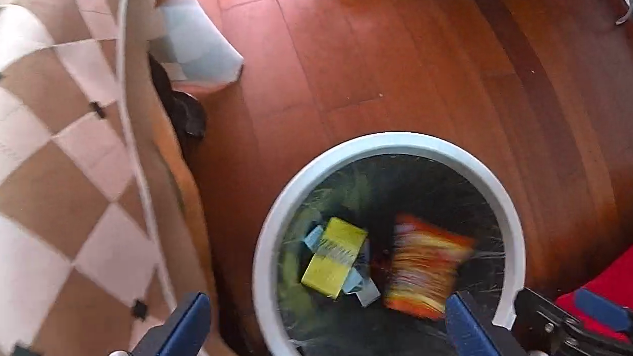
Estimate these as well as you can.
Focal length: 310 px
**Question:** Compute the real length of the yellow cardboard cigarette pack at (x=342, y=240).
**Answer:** Around 102mm, longest side.

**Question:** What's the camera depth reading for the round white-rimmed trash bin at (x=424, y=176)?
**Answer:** 310mm.

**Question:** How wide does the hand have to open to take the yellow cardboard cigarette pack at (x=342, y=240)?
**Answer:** Roughly 52mm.

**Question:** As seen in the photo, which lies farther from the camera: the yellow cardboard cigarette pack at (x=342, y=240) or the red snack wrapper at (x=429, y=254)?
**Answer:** I think the yellow cardboard cigarette pack.

